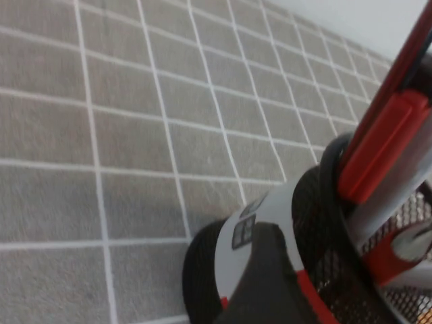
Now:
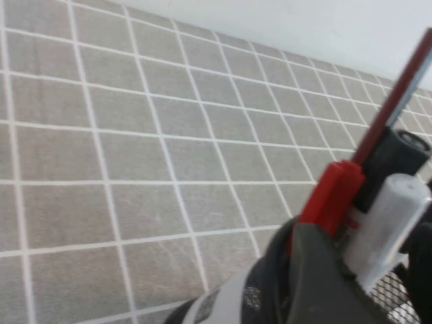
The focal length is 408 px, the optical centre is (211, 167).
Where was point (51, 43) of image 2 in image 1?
out of view
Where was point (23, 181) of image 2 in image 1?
[94, 106]
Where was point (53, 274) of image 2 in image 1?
[122, 193]
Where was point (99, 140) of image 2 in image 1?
[158, 80]
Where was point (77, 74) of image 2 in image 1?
[138, 16]
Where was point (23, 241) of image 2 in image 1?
[95, 159]
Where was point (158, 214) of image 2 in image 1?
[209, 157]
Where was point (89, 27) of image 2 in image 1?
out of view
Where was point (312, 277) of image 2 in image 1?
on the gripper
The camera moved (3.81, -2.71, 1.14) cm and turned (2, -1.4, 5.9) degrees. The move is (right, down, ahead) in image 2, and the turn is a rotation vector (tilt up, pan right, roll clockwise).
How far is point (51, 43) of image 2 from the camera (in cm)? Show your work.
In image 1: out of view, so can't triangulate
Depth by eye ≈ 29.0 cm
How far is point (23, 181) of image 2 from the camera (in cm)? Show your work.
In image 1: (94, 106)
Lens distortion: small
Corrected for the turn = (94, 106) rotated by (-2, 1.4, -5.9) degrees = (100, 133)
Disparity in x = 100 - 23 = 77 px
Pixels from centre = 100 - 211 = -111 px
Depth = (focal length · move right - pixels from centre · move ahead) / disparity = (408 · 3.81 - (-111) · 1.14) / 77 = (1554.48 - (-126.54)) / 77 = 1681.02 / 77 = 21.8 cm
